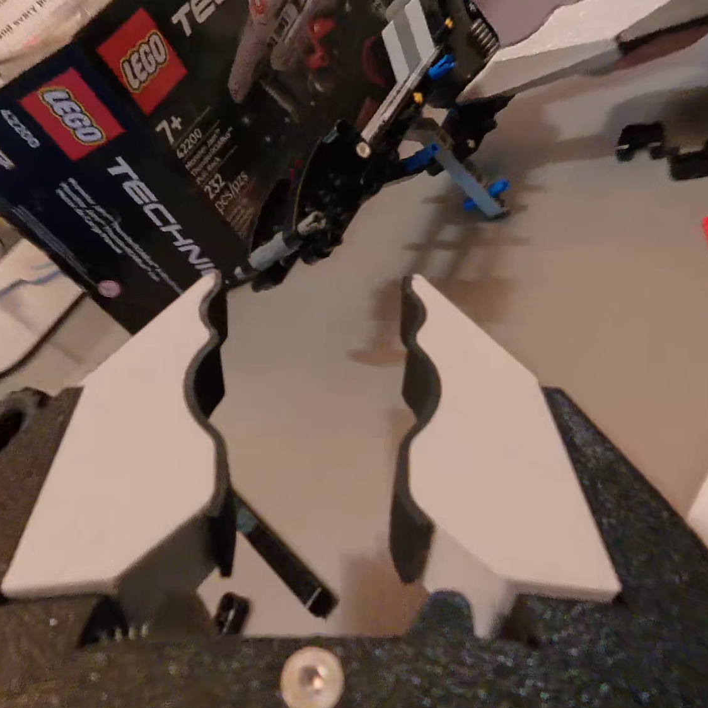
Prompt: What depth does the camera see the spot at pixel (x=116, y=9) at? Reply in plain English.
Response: From the viewpoint of this photo, the spot at pixel (x=116, y=9) is 7.4 in away.

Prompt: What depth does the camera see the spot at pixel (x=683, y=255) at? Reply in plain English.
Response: From the viewpoint of this photo, the spot at pixel (x=683, y=255) is 7.6 in away.

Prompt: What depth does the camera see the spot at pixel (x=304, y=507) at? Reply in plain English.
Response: From the viewpoint of this photo, the spot at pixel (x=304, y=507) is 7.6 in away.

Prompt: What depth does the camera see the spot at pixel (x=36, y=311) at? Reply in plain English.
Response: From the viewpoint of this photo, the spot at pixel (x=36, y=311) is 14.3 in away.

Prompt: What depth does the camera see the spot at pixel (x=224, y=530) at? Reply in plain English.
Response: From the viewpoint of this photo, the spot at pixel (x=224, y=530) is 3.0 in away.

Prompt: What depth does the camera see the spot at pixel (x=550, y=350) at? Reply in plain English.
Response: From the viewpoint of this photo, the spot at pixel (x=550, y=350) is 7.5 in away.

